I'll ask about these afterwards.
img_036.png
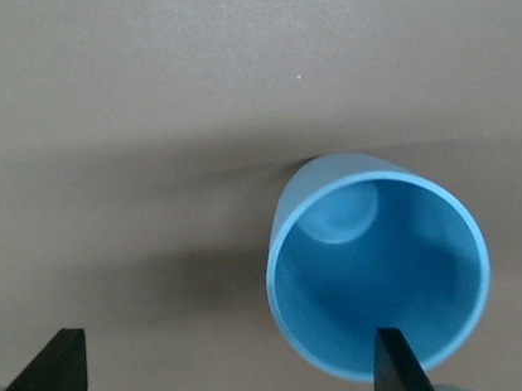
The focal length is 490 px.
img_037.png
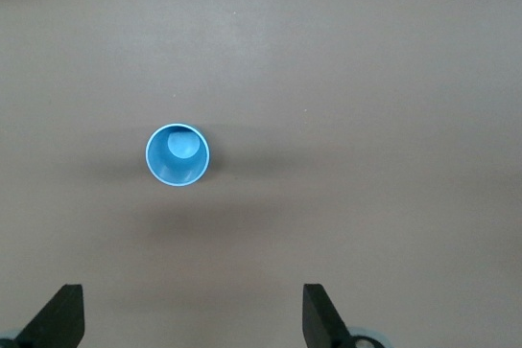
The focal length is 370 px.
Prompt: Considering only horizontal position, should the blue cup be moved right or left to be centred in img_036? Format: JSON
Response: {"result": "left"}

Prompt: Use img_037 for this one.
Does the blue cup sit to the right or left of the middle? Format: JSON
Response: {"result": "left"}

